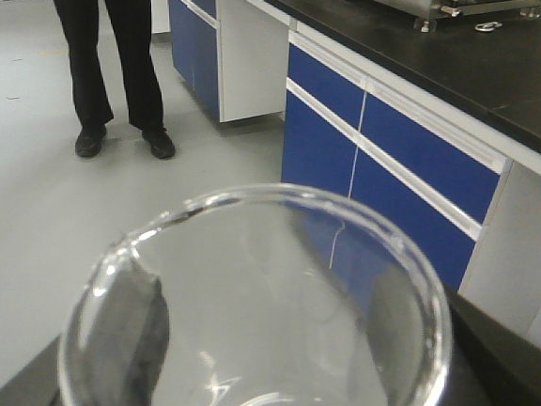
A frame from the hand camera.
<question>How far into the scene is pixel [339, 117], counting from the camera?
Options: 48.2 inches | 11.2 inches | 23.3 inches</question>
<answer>48.2 inches</answer>
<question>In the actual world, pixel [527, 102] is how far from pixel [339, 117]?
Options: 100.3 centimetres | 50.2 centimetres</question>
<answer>50.2 centimetres</answer>
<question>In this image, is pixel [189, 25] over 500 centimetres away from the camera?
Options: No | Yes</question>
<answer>No</answer>
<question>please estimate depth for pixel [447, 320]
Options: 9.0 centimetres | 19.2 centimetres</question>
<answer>9.0 centimetres</answer>
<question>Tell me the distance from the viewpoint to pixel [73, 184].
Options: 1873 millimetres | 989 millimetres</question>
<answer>1873 millimetres</answer>
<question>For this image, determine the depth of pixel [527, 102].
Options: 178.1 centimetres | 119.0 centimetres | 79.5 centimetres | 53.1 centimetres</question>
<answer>79.5 centimetres</answer>
